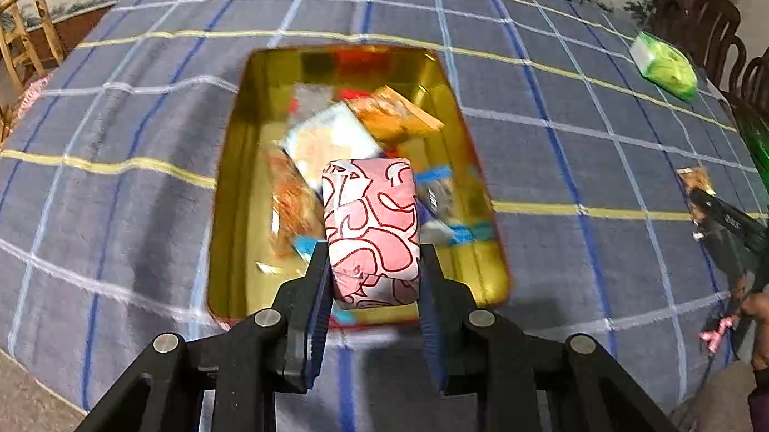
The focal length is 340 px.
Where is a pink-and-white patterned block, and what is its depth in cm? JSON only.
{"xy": [367, 196], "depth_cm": 11.2}
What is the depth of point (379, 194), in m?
0.113
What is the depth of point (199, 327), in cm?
18.9
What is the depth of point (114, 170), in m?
0.251
